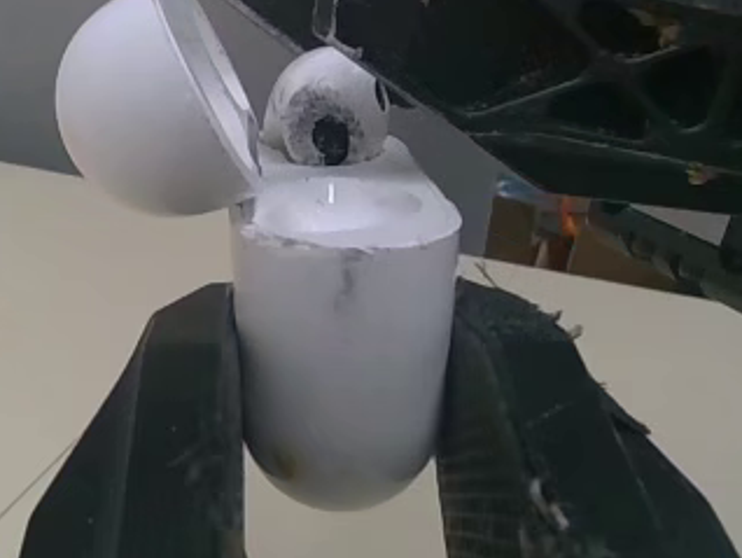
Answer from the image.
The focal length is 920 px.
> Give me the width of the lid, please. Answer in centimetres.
1.7 cm
